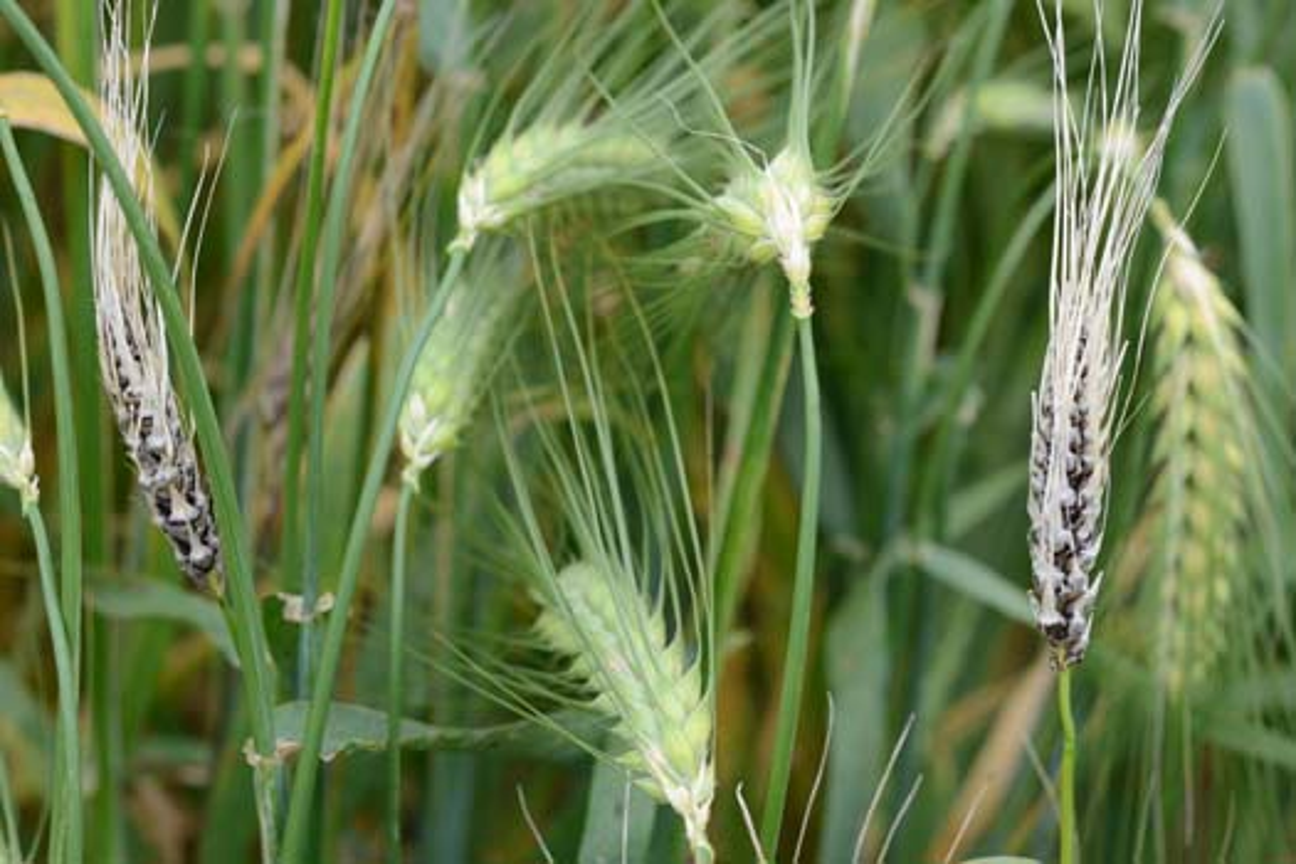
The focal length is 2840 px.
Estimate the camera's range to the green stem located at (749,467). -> The green stem located at (749,467) is at a depth of 52.1 cm.
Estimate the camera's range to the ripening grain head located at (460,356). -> The ripening grain head located at (460,356) is at a depth of 52.7 cm.
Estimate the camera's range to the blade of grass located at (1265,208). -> The blade of grass located at (1265,208) is at a depth of 64.1 cm.
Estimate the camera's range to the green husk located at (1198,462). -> The green husk located at (1198,462) is at a depth of 58.7 cm.
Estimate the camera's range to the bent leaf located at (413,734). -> The bent leaf located at (413,734) is at a depth of 52.4 cm.
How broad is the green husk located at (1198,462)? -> To grasp the green husk located at (1198,462), the gripper must open about 1.7 cm.
